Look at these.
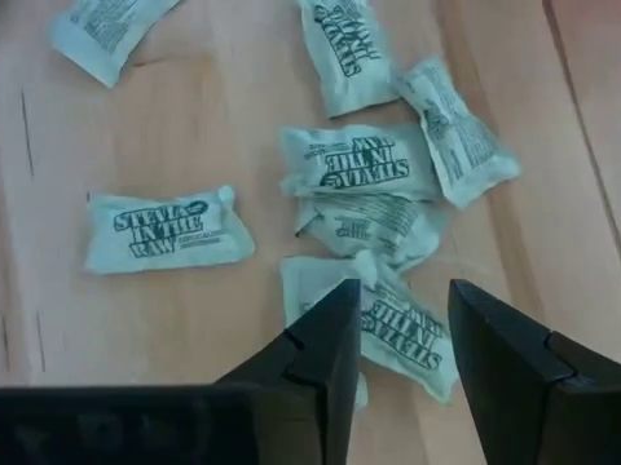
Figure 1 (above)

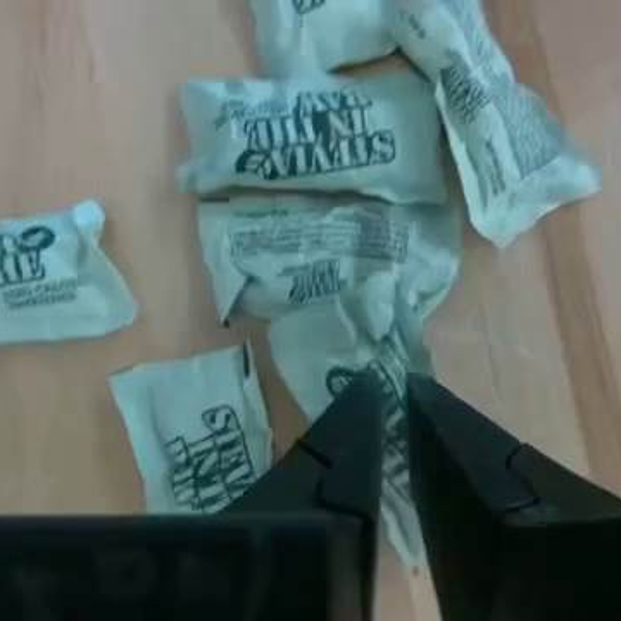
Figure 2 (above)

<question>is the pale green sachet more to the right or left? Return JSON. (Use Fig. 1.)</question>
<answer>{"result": "left"}</answer>
